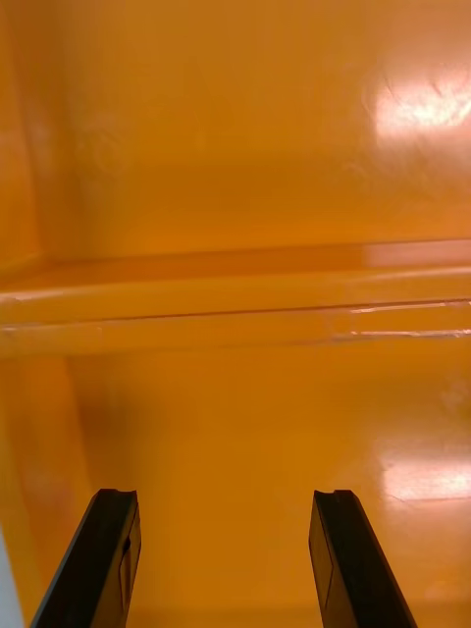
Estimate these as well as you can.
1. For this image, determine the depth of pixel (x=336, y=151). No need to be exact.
The depth is 21 centimeters.
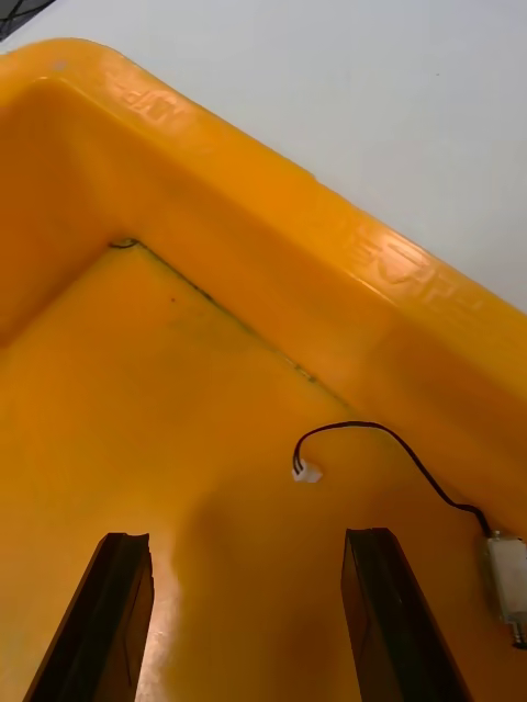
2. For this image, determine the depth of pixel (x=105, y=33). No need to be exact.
The depth is 22 centimeters.
